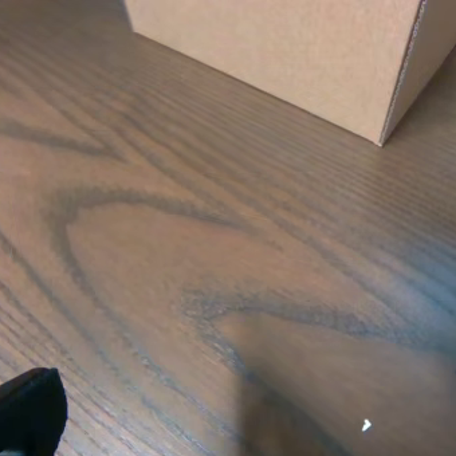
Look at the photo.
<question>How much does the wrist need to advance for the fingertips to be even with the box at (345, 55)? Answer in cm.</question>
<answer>15.5 cm or so.</answer>
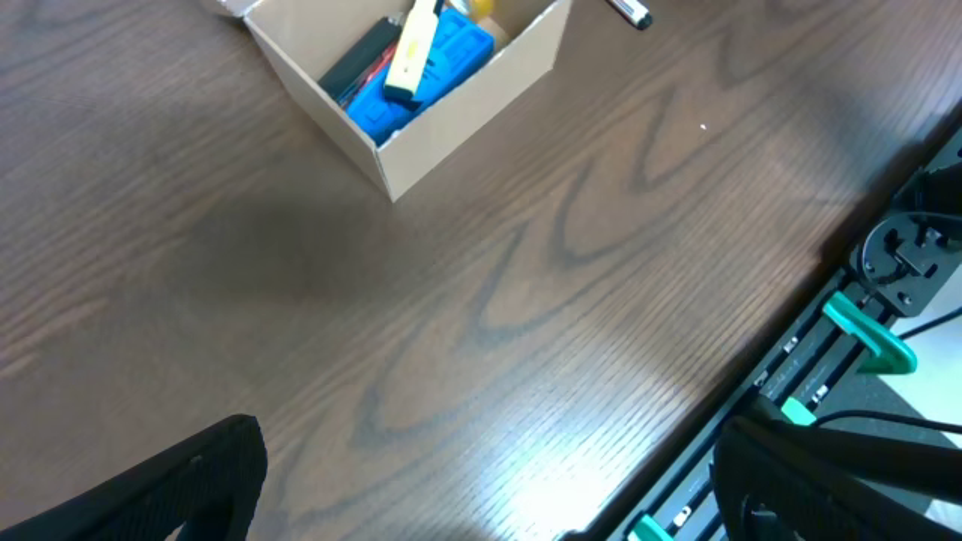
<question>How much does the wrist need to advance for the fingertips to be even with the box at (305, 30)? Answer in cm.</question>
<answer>34.9 cm or so.</answer>
